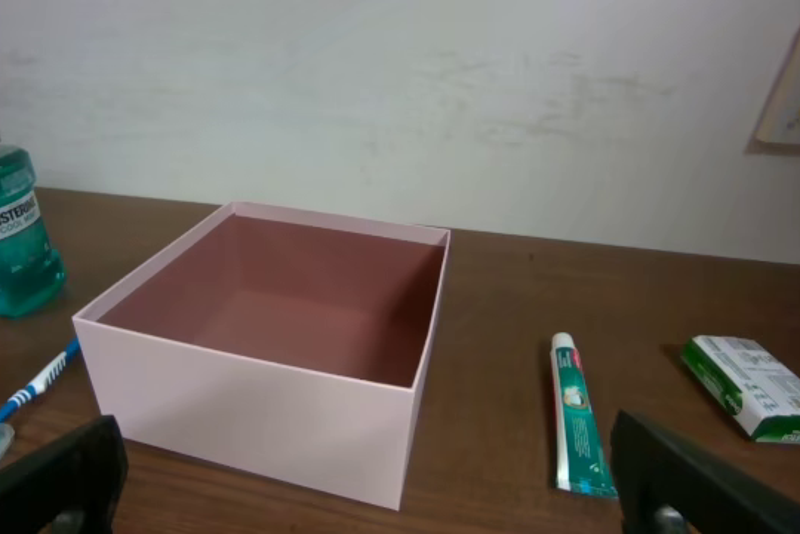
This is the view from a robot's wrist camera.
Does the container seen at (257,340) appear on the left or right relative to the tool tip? Left.
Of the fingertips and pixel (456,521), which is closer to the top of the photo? The fingertips are closer to the top edge than pixel (456,521).
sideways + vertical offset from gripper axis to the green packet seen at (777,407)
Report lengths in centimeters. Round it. In the tool frame, pointing the fingers straight at the green packet seen at (777,407) calls for a shift of 28 centimeters to the right and 14 centimeters down.
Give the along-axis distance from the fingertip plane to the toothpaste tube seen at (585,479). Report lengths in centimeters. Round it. Approximately 13 centimeters.
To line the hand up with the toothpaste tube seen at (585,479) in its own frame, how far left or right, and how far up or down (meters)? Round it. Shift 0.14 meters to the right and 0.16 meters down.
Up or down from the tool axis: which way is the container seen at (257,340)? In the gripper's own frame, the vertical direction toward the container seen at (257,340) is down.
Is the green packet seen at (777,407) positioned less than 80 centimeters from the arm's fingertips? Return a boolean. true
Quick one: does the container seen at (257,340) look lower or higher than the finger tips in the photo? The container seen at (257,340) is higher in the photo.
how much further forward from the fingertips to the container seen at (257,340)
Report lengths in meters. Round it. Roughly 0.27 meters.
